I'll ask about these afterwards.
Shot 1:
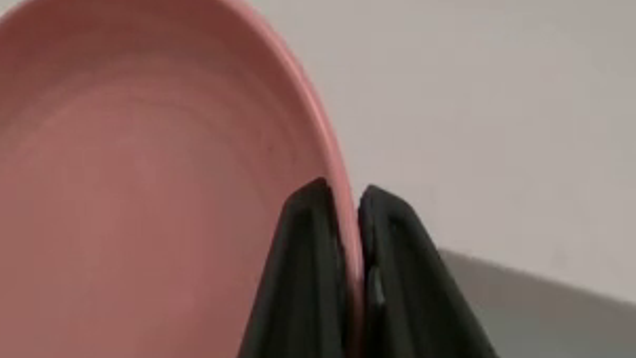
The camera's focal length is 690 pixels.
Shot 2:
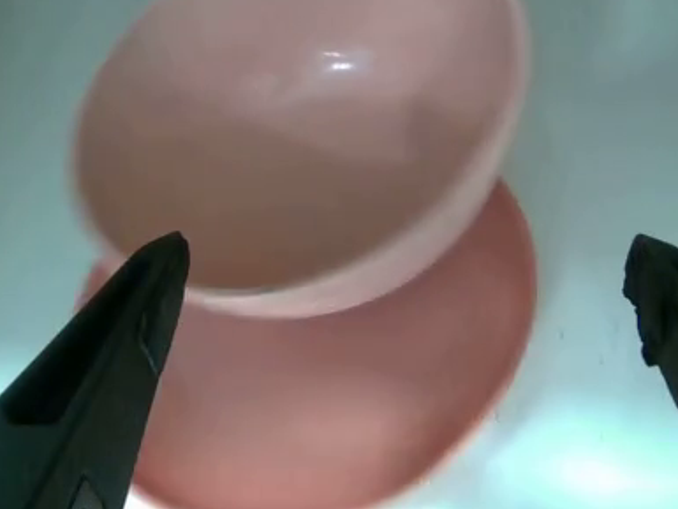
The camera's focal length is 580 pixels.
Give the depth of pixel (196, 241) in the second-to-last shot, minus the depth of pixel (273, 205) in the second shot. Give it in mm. -63
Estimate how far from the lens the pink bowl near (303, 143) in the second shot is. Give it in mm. 220
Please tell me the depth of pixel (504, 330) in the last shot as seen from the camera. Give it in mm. 166
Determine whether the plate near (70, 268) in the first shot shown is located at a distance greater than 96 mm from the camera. yes
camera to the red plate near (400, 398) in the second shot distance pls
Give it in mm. 169
